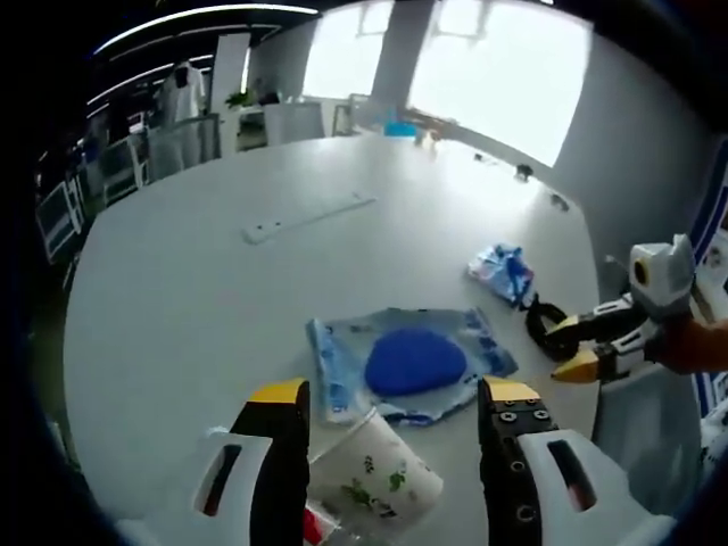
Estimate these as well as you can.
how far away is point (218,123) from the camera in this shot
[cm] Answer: About 81 centimeters.
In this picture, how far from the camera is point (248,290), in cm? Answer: About 27 centimeters.
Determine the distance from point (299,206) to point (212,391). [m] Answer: About 0.37 meters.
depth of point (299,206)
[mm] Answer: About 440 millimeters.
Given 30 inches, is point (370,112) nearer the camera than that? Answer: No.
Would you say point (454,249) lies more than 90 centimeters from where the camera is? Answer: No.
